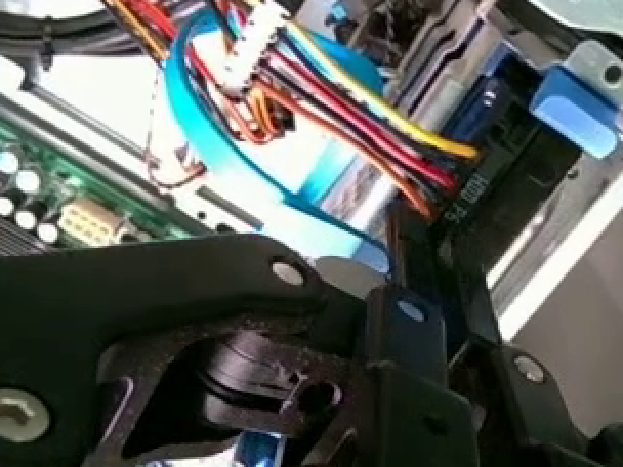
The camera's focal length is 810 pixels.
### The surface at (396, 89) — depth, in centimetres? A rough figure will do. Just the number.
25

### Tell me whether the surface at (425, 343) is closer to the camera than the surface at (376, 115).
yes

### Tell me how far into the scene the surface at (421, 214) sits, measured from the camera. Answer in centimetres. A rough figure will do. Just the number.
16

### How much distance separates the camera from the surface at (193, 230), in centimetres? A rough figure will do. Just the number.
33

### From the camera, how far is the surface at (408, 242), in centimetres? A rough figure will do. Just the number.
15

